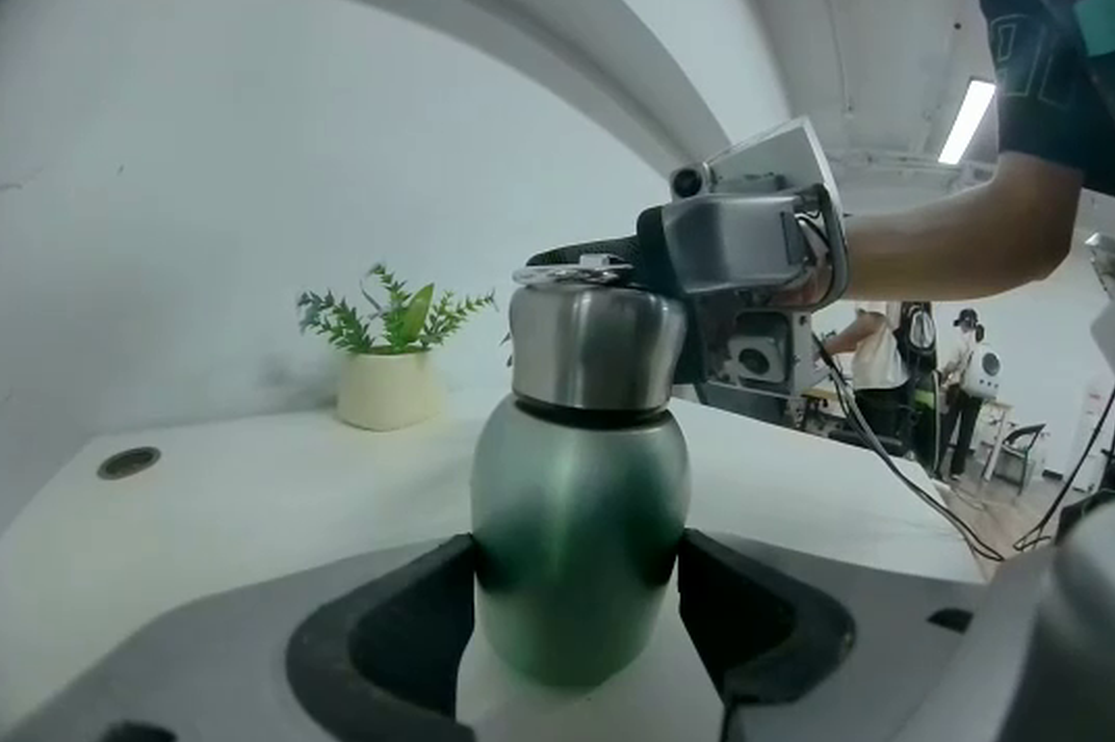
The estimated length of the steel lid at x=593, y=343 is 41 mm.
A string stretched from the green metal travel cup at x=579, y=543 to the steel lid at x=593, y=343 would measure 46 mm.
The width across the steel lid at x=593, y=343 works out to 28 mm.
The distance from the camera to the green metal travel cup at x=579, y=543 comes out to 68 mm.
